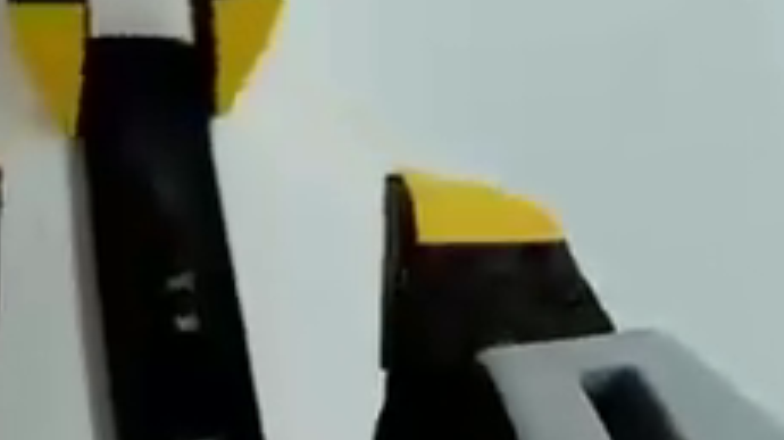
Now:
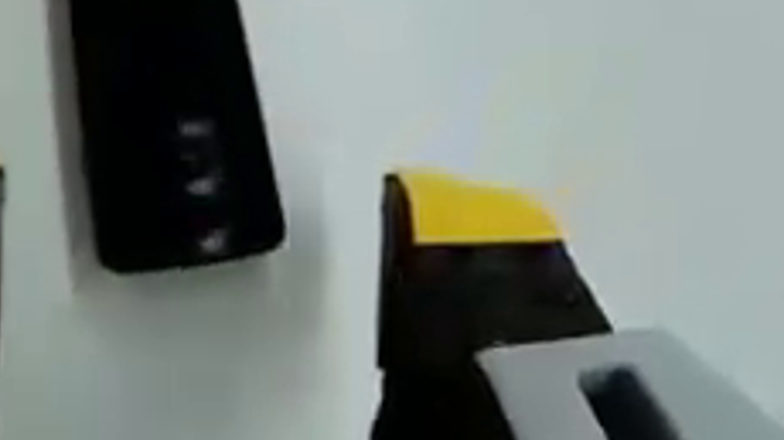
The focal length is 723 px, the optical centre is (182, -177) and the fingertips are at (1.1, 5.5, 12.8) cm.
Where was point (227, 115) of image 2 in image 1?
[236, 434]
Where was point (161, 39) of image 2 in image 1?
[179, 368]
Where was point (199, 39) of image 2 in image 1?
[212, 376]
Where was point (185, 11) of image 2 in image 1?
[201, 350]
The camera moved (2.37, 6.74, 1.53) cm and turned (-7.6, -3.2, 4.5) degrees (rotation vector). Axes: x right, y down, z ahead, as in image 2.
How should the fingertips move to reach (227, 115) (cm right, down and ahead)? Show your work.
In image 1: (236, 434)
Lens distortion: too large to triangulate
Depth by eye ≈ 13.4 cm
Right of the camera ≈ 0.9 cm
Down from the camera ≈ 5.8 cm
Offset = (right, down, depth) - fingertips = (0.9, 5.8, 13.4) - (1.1, 5.5, 12.8) = (-0.2, 0.3, 0.6) cm
Is that point where the fingertips would close? maybe
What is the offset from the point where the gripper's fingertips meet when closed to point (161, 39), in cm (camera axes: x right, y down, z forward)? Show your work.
In image 1: (179, 368)
Lens distortion: too large to triangulate
Depth by eye ≈ 14.4 cm
Right of the camera = (x - centre x) × depth / focal length = (161 - 182) × 14.4 / 723 = -0.4 cm
Down from the camera = (y - centre y) × depth / focal length = (39 - (-177)) × 14.4 / 723 = 4.3 cm
Offset = (right, down, depth) - fingertips = (-0.4, 4.3, 14.4) - (1.1, 5.5, 12.8) = (-1.5, -1.2, 1.6) cm
Is that point where the fingertips would close? no
